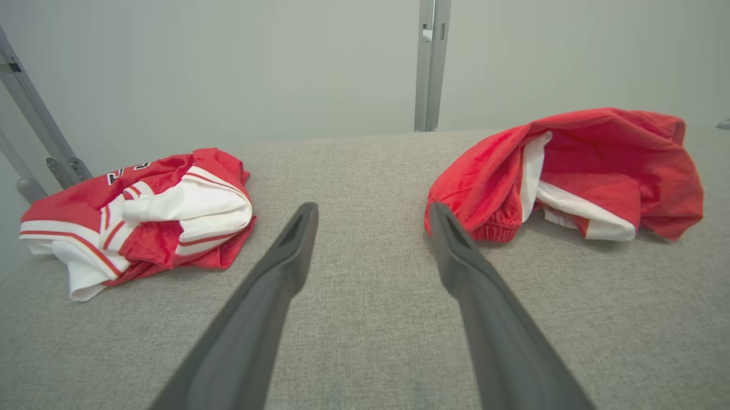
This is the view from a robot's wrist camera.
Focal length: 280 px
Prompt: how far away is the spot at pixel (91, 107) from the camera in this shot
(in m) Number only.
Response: 0.690

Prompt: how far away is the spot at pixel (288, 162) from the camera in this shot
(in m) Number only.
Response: 0.376

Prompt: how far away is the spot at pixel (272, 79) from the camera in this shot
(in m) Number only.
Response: 0.685

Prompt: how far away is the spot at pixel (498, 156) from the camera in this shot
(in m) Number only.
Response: 0.207

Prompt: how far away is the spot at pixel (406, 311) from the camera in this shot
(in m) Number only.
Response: 0.192

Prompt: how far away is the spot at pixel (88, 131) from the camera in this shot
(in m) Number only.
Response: 0.725

